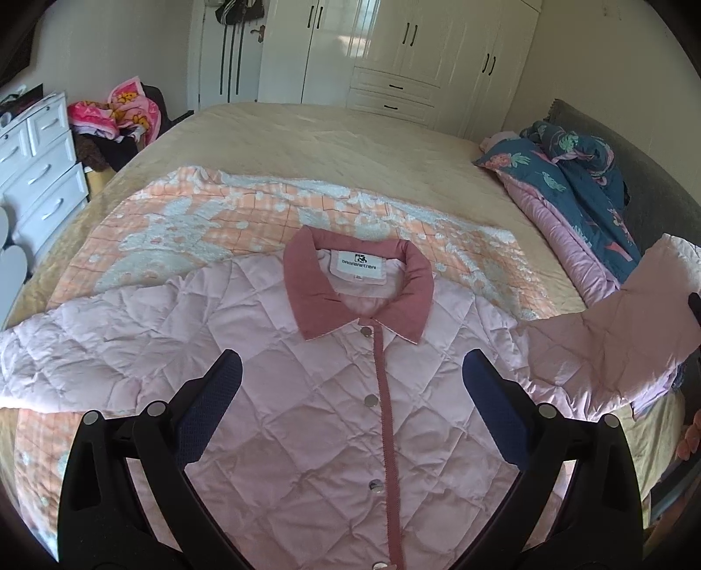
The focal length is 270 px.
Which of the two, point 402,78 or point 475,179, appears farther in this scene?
point 402,78

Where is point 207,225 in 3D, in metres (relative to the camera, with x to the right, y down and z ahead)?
(-0.269, -0.102, 0.452)

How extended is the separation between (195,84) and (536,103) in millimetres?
3509

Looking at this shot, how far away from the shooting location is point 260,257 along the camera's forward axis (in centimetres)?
38.5

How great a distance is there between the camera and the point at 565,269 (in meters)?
0.631

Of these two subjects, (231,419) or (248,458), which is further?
(231,419)

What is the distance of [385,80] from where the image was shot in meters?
1.871

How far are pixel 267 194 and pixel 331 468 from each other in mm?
488

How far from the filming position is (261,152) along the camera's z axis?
712 millimetres

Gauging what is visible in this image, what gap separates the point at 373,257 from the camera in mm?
436

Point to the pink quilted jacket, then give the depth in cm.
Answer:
[307, 421], 25.4 cm

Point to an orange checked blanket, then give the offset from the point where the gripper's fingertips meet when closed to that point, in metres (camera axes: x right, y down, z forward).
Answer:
(210, 219), offset (-0.269, -0.149, 0.332)

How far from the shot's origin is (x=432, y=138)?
4.082 ft

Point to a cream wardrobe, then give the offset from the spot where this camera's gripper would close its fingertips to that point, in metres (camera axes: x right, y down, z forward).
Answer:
(394, 48), offset (0.377, -1.983, 1.512)

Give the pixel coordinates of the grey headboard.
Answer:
[649,167]

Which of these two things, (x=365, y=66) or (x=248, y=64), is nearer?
(x=365, y=66)

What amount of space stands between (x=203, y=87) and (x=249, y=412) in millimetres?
3320

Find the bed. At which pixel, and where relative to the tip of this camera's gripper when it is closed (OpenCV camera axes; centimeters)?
[351,136], offset (0.3, -59.3, 82.4)

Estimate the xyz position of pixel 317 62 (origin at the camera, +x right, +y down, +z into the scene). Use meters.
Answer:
(-0.279, -1.823, 1.727)

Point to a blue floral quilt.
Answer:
[578, 184]

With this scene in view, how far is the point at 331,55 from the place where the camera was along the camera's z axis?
168.1 cm

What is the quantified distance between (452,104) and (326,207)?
2338 millimetres

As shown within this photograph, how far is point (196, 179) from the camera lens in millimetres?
483
